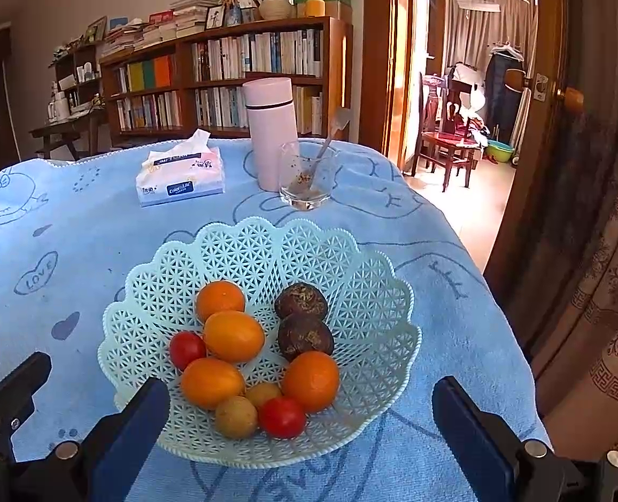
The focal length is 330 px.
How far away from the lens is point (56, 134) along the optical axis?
2.366 metres

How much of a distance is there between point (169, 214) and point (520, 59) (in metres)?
4.775

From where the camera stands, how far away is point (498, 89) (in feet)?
11.419

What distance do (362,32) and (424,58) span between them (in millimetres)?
1659

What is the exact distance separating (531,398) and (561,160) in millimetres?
890

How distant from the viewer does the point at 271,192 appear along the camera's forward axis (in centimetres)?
47.0

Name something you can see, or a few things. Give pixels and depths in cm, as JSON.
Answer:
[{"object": "fruit basket", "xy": [349, 270], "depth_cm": 27.1}]

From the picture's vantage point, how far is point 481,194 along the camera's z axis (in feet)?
8.634

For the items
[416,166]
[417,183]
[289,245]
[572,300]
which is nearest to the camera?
[289,245]

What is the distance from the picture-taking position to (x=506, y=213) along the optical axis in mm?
641

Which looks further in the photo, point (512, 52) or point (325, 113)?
point (512, 52)

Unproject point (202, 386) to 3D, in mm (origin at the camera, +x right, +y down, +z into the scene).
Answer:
(-65, 81, 181)

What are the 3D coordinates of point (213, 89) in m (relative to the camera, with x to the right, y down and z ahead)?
(-0.471, -0.831, 1.474)

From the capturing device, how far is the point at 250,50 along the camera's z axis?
1.288 m

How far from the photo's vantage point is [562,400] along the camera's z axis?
21.44 inches

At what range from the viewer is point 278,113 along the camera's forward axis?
0.402m

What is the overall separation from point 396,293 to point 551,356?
848mm

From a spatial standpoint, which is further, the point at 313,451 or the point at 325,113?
the point at 325,113
